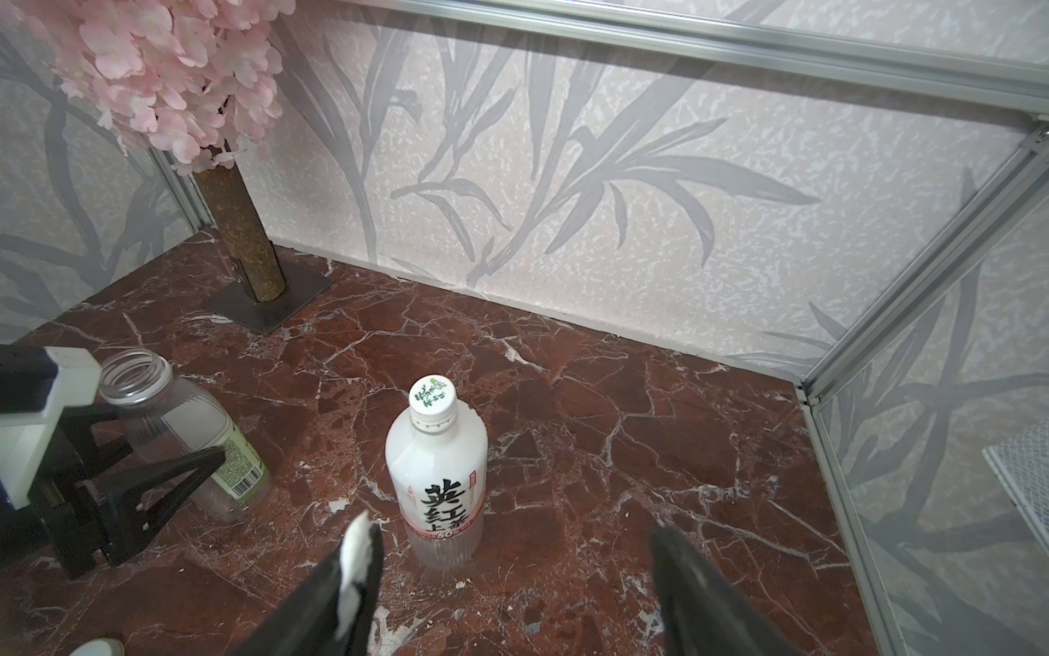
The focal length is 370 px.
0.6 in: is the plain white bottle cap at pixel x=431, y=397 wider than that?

yes

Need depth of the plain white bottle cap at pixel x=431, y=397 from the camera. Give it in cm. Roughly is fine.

24 cm

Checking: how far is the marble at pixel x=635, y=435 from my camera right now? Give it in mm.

497 mm

